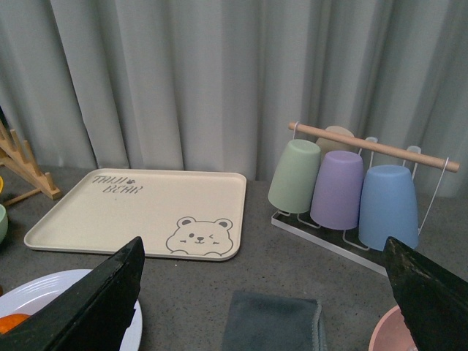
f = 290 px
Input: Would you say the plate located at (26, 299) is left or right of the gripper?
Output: Left, no doubt.
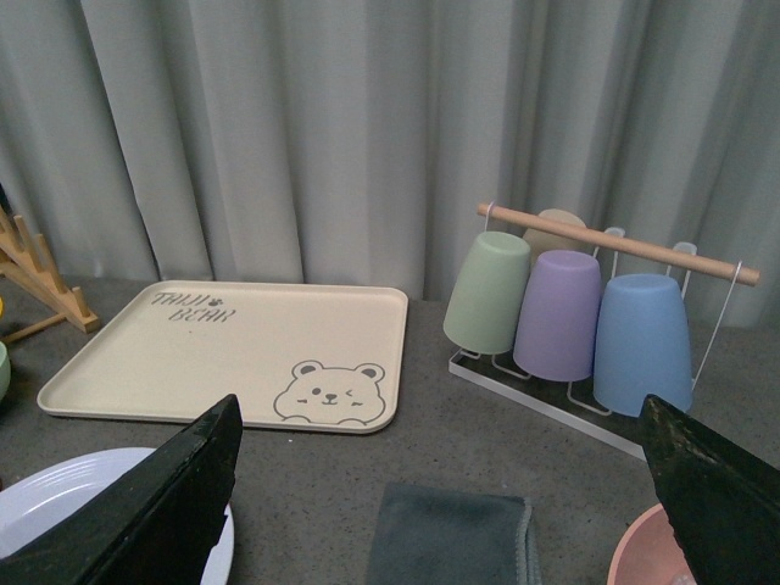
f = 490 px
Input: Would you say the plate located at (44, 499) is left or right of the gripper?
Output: Left, no doubt.
